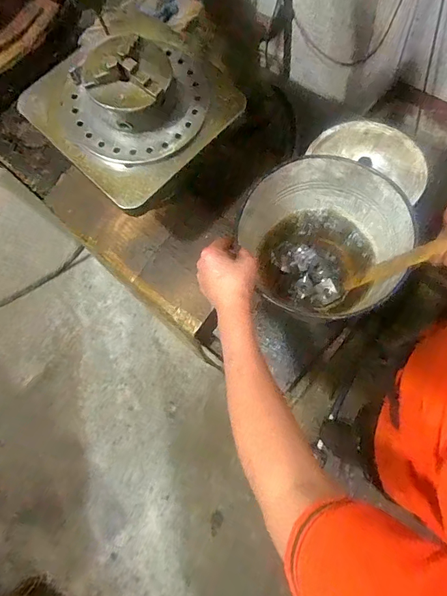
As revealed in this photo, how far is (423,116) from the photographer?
56.11 inches

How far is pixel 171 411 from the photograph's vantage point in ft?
4.66

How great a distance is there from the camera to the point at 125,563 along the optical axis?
1.33 meters

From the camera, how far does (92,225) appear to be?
819 mm

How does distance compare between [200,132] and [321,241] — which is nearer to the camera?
[200,132]

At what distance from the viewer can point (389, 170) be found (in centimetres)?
77.4

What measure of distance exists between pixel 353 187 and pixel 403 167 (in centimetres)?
28.9

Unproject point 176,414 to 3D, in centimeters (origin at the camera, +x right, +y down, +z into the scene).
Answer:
(-15.5, 39.1, 141.6)

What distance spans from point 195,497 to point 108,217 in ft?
3.24

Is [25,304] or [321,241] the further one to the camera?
[25,304]

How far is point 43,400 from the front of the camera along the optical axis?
1.54 m

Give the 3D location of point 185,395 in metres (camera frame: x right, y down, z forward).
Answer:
(-0.128, 0.332, 1.430)

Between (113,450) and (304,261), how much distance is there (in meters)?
1.10

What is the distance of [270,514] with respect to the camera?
323mm

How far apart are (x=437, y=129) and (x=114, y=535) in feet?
6.11

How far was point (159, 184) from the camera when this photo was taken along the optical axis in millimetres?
576

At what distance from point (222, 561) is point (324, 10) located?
1689mm

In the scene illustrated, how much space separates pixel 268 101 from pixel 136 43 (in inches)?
14.68

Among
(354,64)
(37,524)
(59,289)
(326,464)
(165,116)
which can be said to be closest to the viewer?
(165,116)

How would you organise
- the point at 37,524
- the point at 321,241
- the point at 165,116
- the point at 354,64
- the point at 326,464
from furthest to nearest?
the point at 37,524, the point at 326,464, the point at 354,64, the point at 321,241, the point at 165,116

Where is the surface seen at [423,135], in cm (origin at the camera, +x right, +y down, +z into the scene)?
(83.4, -68.2, 149.1)

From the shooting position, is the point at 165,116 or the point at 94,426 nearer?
the point at 165,116

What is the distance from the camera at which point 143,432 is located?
55.53 inches
